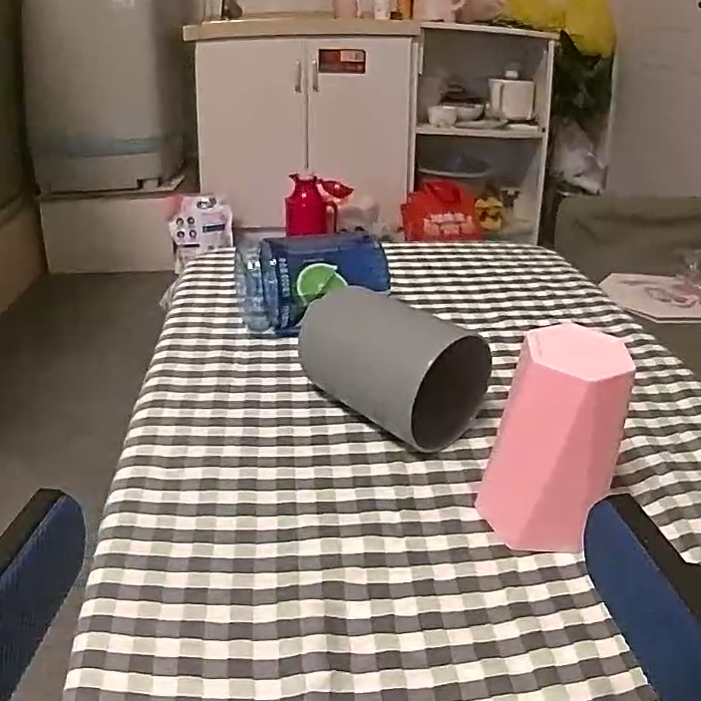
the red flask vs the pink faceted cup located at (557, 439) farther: The red flask
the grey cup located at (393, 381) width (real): 6.8 centimeters
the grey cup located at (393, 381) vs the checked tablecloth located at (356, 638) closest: The checked tablecloth
